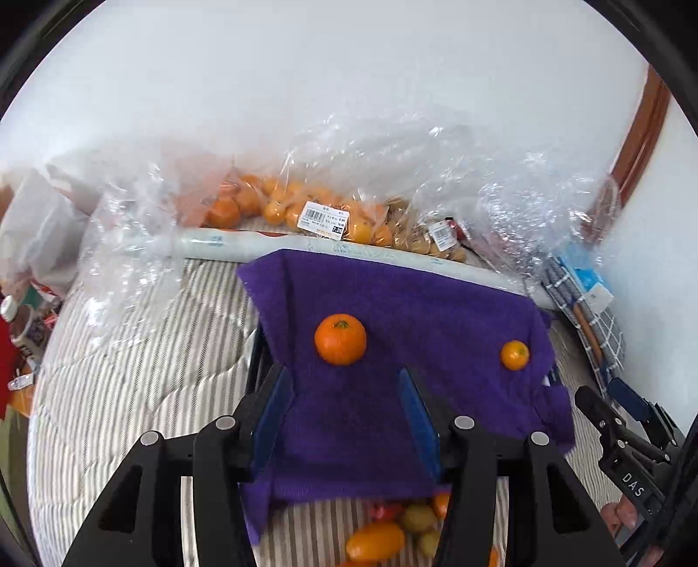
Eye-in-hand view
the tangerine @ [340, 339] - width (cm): 4.3
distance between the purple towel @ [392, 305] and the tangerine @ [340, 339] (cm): 8.6
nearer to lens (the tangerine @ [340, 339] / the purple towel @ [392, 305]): tangerine
